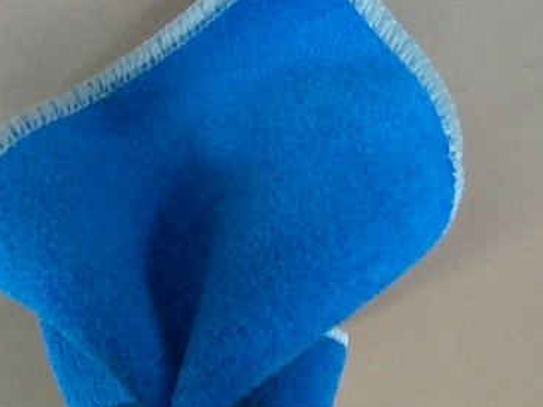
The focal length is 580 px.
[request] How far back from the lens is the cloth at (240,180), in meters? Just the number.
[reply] 0.169
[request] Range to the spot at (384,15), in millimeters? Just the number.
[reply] 219
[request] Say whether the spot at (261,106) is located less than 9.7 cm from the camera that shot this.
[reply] No
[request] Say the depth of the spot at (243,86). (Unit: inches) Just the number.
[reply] 7.7
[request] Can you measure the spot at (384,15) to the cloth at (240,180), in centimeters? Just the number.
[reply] 9.7
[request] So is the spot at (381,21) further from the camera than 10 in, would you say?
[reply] No
